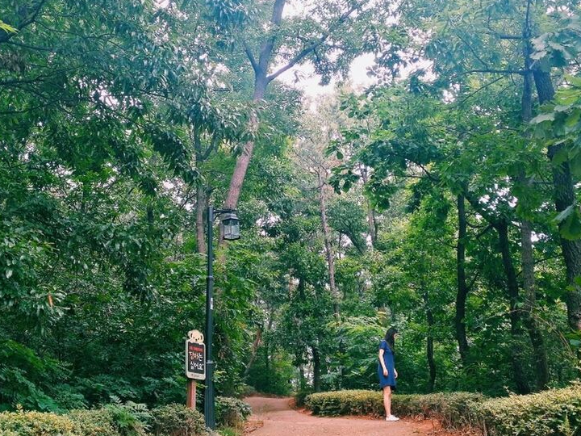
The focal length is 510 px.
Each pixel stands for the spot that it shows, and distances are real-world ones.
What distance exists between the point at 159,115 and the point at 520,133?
241 inches

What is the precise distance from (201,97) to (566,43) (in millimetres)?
5053

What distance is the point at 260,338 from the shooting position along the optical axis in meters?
27.9

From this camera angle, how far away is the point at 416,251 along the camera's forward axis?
14.0 metres

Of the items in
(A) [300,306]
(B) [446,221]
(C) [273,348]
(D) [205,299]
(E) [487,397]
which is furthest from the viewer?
(C) [273,348]

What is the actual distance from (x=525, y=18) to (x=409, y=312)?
11497 mm

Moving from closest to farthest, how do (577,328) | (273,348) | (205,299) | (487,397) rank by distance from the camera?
(577,328) → (487,397) → (205,299) → (273,348)

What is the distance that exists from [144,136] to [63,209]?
5.65 ft

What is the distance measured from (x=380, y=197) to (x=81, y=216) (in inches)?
211

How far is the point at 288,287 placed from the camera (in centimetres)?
2616

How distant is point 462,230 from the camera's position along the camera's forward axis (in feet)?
39.8

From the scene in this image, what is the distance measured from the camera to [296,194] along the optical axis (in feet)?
76.2

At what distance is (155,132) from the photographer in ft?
27.9

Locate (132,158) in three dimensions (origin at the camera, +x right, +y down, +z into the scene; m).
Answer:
(-2.75, -1.04, 9.08)

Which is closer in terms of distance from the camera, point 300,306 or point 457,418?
point 457,418

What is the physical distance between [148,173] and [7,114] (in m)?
2.32

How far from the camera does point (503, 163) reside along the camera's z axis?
6662mm

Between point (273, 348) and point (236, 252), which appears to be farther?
point (273, 348)

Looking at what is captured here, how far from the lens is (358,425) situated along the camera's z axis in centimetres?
864

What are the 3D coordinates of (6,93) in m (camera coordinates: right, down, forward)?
(-4.60, -2.03, 8.54)

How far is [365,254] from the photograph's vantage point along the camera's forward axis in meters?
21.8

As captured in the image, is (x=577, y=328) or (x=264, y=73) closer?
(x=577, y=328)

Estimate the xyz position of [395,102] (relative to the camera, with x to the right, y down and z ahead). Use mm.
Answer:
(1946, -2135, 9311)
